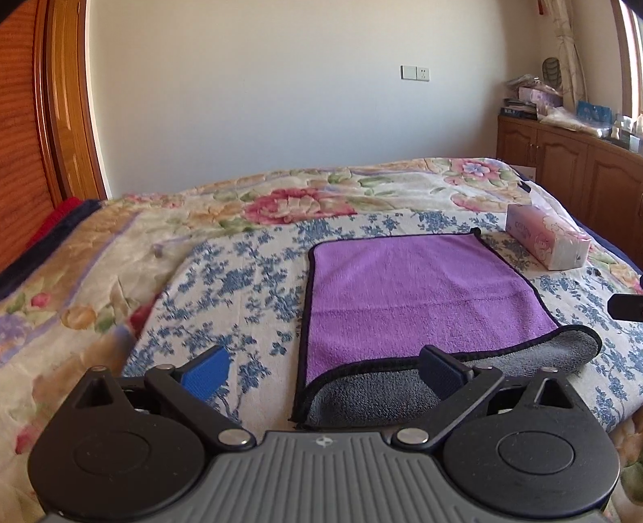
1. What depth does the camera see the surface at <336, 72> at, in cm? Use a full sentence.
The range from the camera to the surface at <336, 72> is 135.1 cm.
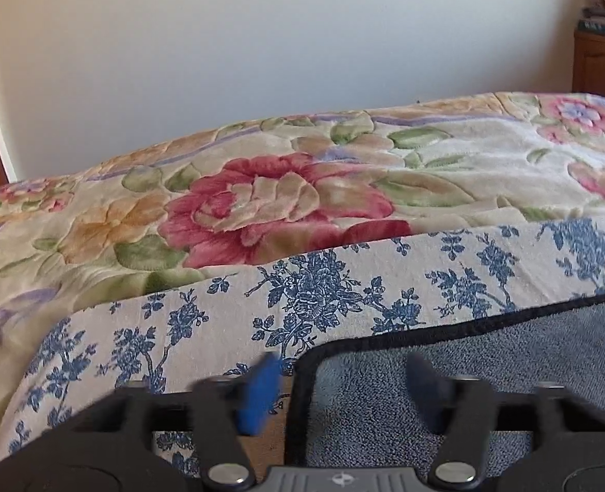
2. What depth does the camera see the surface at <46, 370> at, in cm? Use a full sentence.
The range from the camera to the surface at <46, 370> is 21.1 cm.
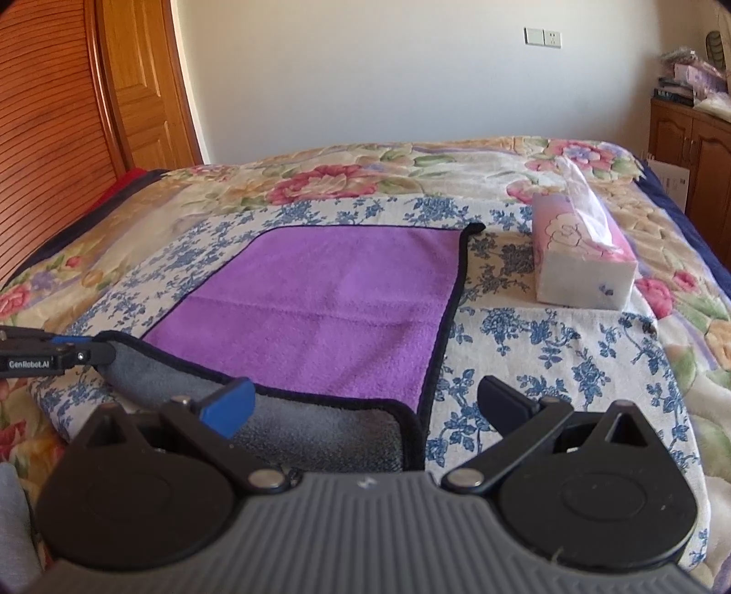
3. What depth does the camera see the surface at <161, 435> at, in cm? Use a full sentence.
The range from the camera to the surface at <161, 435> is 7.4 cm.
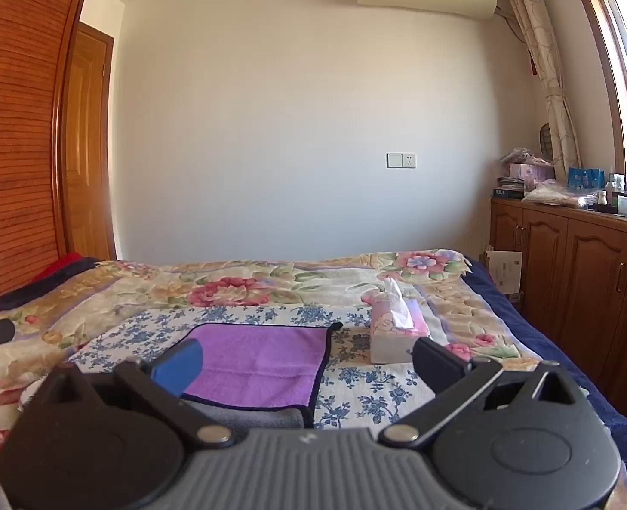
4. What depth does the camera see the surface at <294, 31> at, in cm? Use a full sentence.
The range from the camera to the surface at <294, 31> is 155.3 cm.
